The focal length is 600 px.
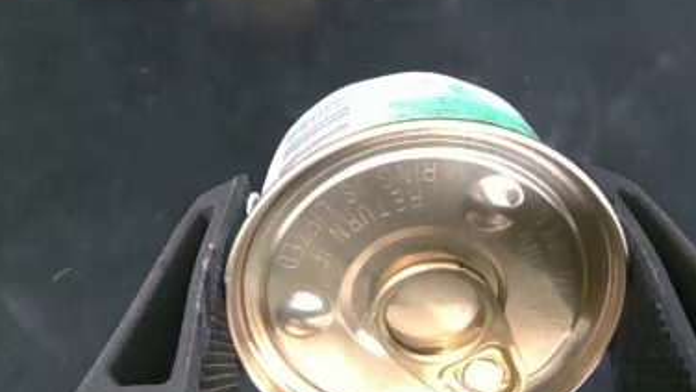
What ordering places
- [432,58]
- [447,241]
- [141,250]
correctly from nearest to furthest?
1. [447,241]
2. [141,250]
3. [432,58]

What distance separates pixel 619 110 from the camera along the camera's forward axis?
207mm

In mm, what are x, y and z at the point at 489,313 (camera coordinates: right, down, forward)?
(23, 19, 95)

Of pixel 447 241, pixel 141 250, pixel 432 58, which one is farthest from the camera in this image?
pixel 432 58

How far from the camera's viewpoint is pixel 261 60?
0.596 ft

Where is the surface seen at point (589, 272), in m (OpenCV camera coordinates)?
(0.039, 0.012, 0.094)

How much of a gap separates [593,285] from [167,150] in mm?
123

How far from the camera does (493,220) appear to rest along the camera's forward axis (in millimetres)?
91

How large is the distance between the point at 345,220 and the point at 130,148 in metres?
0.10

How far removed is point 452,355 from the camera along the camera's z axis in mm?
96

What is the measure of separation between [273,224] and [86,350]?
99mm

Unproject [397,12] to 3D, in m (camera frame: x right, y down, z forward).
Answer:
(0.016, -0.059, 0.193)

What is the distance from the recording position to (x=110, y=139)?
16.9cm

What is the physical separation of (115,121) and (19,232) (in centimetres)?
3.9

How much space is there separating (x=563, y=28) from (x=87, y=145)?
15.8 cm

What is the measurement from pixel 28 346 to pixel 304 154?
11.2cm

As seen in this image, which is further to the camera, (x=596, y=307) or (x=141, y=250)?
(x=141, y=250)

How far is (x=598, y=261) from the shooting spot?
93 mm

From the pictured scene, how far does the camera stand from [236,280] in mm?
94

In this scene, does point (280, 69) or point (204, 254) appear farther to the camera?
point (280, 69)

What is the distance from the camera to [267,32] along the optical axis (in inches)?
7.20

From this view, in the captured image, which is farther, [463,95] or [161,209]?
[161,209]

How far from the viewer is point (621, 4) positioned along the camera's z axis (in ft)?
0.70
